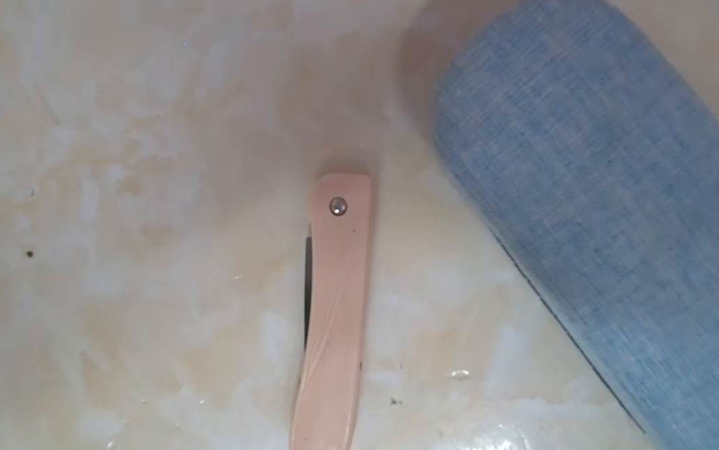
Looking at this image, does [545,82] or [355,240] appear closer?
[545,82]

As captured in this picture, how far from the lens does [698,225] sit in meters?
0.134

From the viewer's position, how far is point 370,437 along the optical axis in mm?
171

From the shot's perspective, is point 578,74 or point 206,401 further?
point 206,401

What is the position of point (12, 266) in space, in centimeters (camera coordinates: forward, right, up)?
(16.4, -13.5, -1.5)

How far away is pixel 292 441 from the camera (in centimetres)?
16.5

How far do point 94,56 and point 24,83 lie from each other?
2.9cm

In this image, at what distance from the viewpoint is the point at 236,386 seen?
0.168 metres

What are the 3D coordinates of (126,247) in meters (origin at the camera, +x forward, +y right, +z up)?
(0.165, -0.088, -0.008)

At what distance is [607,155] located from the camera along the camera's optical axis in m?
0.134

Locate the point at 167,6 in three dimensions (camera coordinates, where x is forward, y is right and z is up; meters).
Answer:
(0.163, -0.070, 0.073)

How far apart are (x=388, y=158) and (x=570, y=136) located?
5.7cm

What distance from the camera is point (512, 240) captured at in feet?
0.458

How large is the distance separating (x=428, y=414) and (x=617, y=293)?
75mm

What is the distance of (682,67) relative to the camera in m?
0.172

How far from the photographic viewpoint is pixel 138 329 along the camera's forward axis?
0.546 ft

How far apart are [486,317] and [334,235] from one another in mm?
61

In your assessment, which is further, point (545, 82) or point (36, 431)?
point (36, 431)

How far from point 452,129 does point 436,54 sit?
0.133 ft

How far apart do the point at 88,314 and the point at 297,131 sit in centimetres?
10.3

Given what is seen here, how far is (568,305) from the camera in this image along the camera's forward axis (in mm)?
138
